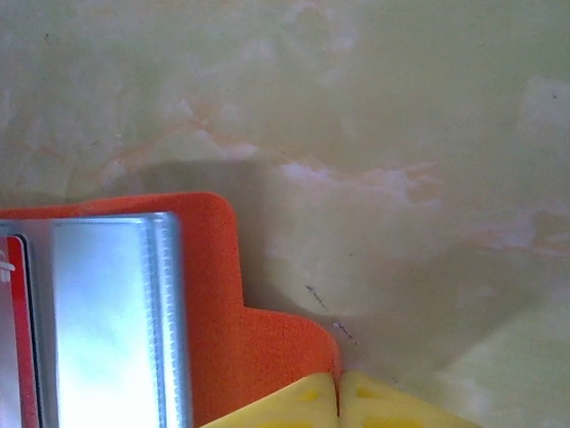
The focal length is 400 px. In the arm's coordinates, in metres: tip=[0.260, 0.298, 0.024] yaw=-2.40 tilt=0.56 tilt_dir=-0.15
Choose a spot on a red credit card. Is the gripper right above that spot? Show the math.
Red credit card: pixel (13, 270)
Going straight down, the gripper lands at: (353, 377)
Gap right in the image: about -0.098 m
Gap up in the image: about 0.029 m
Image right, in the arm's axes = (cos(yaw), sin(yaw)) = (cos(-2.40), sin(-2.40)) = (-0.737, -0.675)
Image up, in the arm's axes = (-sin(yaw), cos(yaw)) = (0.675, -0.737)
Move = gap right * image right + gap up * image up = -0.098 * (-0.737, -0.675) + 0.029 * (0.675, -0.737) = (0.092, 0.045) m
Goal = tip + move = (0.260, 0.298) + (0.092, 0.045) = (0.352, 0.343) m
Length of the move = sqrt(0.092^2 + 0.045^2) = 0.102 m
Lined up (within 0.02 m)? 0.102 >= 0.02, so no
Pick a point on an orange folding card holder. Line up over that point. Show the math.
Orange folding card holder: pixel (248, 352)
Going straight down, the gripper lands at: (353, 377)
Gap right in the image: about -0.028 m
Gap up in the image: about 0.005 m
Image right, in the arm's axes = (cos(yaw), sin(yaw)) = (cos(-2.40), sin(-2.40)) = (-0.737, -0.675)
Image up, in the arm's axes = (-sin(yaw), cos(yaw)) = (0.675, -0.737)
Move = gap right * image right + gap up * image up = -0.028 * (-0.737, -0.675) + 0.005 * (0.675, -0.737) = (0.024, 0.015) m
Goal = tip + move = (0.260, 0.298) + (0.024, 0.015) = (0.284, 0.313) m
Length of the move = sqrt(0.024^2 + 0.015^2) = 0.028 m
Lined up to begin with (within 0.02 m)? 0.028 >= 0.02, so no
